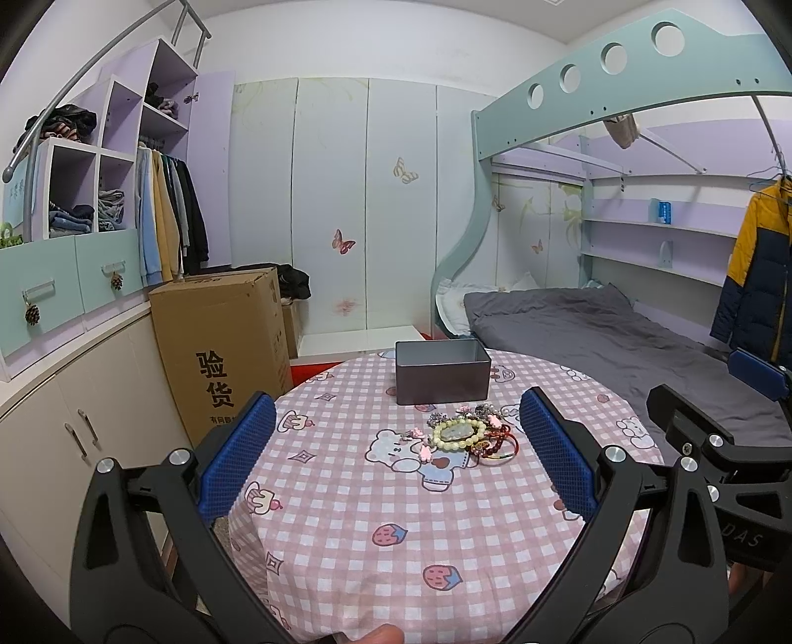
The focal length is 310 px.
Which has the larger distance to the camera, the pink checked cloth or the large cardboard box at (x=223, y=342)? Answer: The large cardboard box.
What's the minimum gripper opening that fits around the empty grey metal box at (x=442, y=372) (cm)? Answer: 13.9 centimetres.
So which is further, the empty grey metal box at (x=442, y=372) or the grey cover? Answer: The grey cover.
